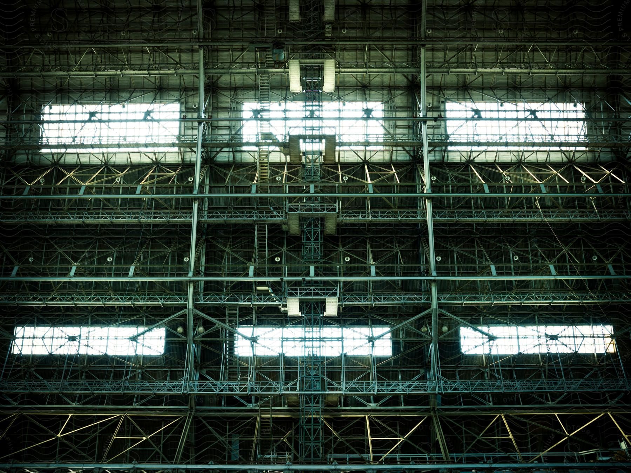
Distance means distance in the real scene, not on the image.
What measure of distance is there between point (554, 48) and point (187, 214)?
64.9 ft

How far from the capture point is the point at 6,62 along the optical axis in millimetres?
31203

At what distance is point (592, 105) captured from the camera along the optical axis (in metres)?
31.5

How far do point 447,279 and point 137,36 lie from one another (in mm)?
19005

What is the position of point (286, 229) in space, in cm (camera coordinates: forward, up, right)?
(2848, 33, -131)

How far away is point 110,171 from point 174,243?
197 inches

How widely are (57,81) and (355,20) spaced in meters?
15.1

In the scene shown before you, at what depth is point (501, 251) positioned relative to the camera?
2981 centimetres

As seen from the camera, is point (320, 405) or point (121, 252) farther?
point (121, 252)

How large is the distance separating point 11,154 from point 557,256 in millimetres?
27015

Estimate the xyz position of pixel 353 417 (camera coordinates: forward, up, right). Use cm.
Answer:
(2741, -799, 168)

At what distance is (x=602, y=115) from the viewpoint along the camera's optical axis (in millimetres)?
31391

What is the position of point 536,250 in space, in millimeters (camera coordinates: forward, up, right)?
(29797, -665, 10627)

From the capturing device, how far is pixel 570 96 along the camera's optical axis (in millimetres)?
31500

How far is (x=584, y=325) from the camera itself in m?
29.0

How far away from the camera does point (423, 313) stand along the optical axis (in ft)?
87.3

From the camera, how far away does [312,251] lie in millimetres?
27312

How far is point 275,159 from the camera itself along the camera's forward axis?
30578mm

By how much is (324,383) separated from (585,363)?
11986 millimetres

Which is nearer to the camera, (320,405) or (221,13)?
(320,405)

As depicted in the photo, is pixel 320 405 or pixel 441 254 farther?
pixel 441 254
